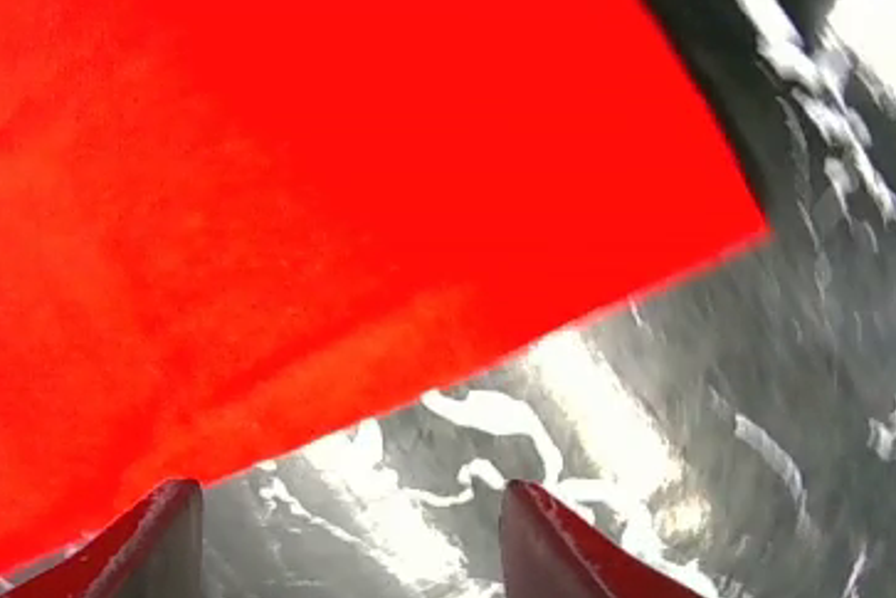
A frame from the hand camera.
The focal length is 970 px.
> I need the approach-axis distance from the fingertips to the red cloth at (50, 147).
154 millimeters
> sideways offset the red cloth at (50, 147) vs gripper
Left by 88 millimeters
